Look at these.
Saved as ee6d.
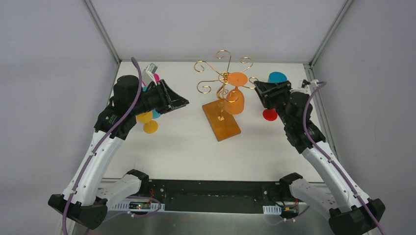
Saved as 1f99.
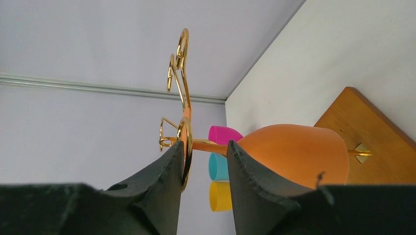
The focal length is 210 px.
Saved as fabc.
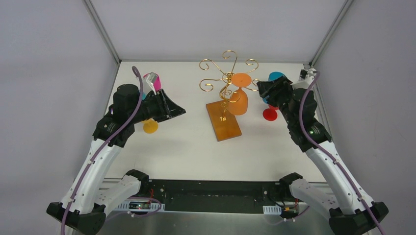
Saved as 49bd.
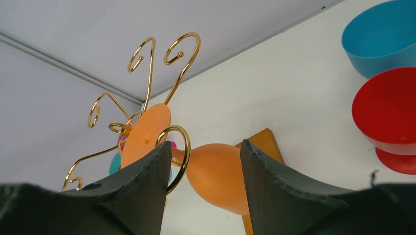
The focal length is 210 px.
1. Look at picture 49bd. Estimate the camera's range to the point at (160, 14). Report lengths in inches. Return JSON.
{"result_in": 23.5}
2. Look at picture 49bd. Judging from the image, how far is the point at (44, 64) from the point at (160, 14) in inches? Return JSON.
{"result_in": 20.0}
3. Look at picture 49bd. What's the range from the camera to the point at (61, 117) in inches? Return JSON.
{"result_in": 30.3}
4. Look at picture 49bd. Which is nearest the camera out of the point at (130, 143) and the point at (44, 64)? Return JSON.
{"result": "point at (130, 143)"}
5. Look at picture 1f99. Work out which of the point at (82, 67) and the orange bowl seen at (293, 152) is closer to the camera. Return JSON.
{"result": "orange bowl seen at (293, 152)"}
